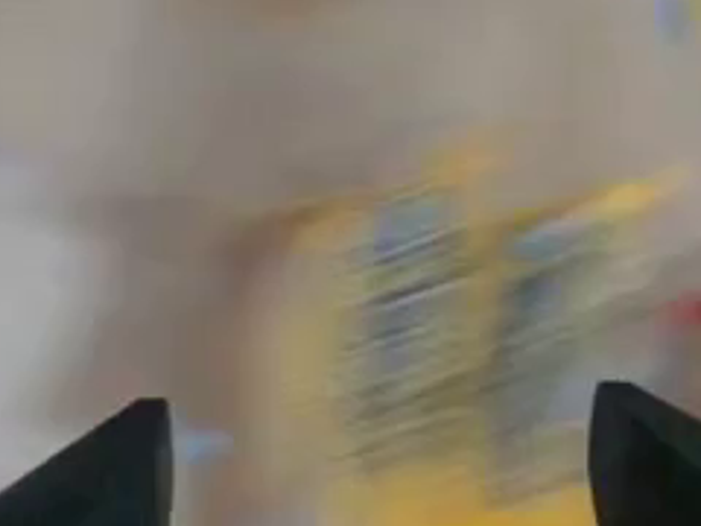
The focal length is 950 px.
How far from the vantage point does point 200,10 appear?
38.2 centimetres

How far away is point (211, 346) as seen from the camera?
34.5 cm

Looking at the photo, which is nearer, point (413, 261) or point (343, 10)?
point (413, 261)

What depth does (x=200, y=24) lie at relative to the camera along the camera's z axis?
14.97 inches

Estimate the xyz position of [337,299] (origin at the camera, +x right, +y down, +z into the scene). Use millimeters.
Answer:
(-5, 11, 283)

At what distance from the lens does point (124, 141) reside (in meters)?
0.348

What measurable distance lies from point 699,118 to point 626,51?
0.194 feet

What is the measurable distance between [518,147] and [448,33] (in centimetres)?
6.3

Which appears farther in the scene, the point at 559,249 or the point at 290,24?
the point at 290,24

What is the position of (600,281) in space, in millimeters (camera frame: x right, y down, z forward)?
(78, 6, 305)

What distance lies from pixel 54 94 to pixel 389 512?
19.2cm

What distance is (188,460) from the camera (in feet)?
1.078

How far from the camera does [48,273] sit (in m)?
0.319

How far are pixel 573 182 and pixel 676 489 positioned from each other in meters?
0.400

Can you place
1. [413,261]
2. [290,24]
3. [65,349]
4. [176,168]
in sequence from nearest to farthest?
[413,261] < [65,349] < [176,168] < [290,24]

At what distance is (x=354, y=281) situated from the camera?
11.10 inches

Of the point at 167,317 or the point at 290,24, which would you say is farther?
the point at 290,24

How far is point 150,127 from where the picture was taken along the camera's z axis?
1.166ft

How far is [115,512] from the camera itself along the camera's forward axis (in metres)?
0.078

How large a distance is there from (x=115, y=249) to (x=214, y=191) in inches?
1.90

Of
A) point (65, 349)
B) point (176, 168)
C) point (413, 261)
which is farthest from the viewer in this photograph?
point (176, 168)

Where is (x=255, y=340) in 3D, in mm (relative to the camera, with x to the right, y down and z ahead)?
(-37, 29, 356)

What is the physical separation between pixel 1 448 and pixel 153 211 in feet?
0.335
